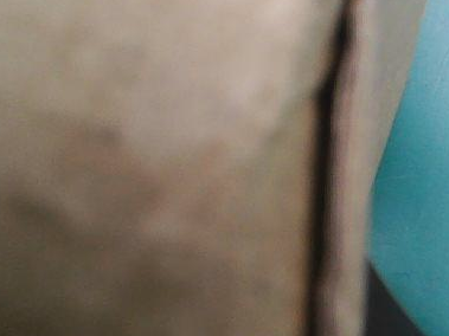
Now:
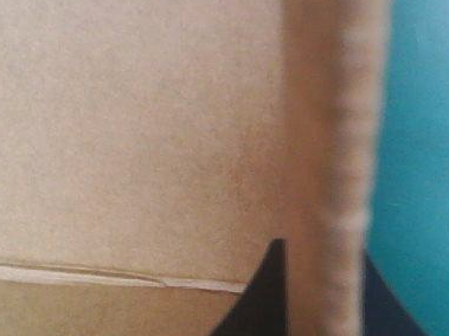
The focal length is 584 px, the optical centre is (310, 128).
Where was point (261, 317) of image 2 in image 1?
on the gripper
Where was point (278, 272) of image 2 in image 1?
on the gripper
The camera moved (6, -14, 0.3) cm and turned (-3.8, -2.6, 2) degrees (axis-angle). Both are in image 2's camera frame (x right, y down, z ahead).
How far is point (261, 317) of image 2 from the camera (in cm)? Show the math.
In image 1: it moves with the camera, so can't triangulate
Depth ≈ 8.8 cm
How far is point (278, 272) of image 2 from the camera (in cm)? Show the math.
In image 1: it moves with the camera, so can't triangulate
Depth ≈ 10.2 cm
